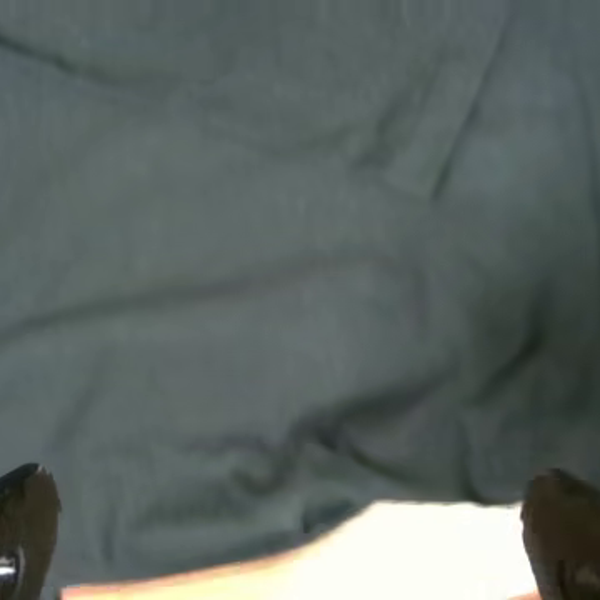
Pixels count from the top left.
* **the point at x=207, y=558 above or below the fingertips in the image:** below
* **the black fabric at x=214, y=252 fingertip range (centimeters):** 19.2
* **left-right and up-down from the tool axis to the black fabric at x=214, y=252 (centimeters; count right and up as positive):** -3.9, -2.2
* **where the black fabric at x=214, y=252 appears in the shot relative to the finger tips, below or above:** above
